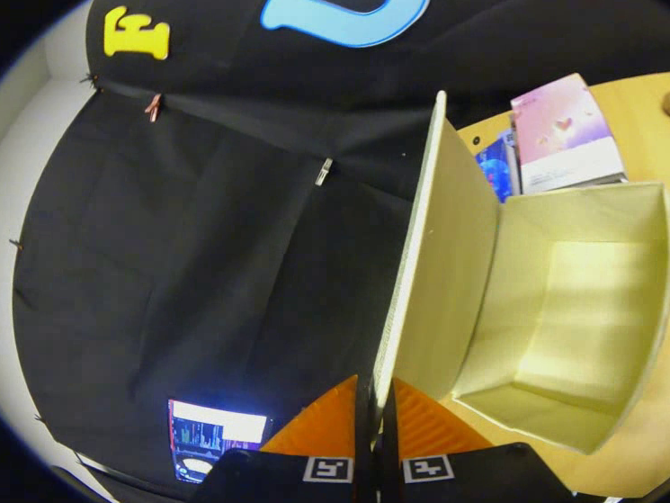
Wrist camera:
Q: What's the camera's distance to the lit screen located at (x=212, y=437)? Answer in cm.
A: 71.3 centimeters
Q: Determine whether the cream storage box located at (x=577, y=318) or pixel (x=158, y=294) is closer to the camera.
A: the cream storage box located at (x=577, y=318)
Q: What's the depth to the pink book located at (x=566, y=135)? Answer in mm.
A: 299 millimeters
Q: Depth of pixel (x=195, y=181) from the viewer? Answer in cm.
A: 90.2 centimeters
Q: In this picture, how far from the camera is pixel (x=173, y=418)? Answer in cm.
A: 67.5 centimeters
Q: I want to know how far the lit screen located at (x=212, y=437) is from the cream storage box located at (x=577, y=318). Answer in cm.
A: 103.6 centimeters
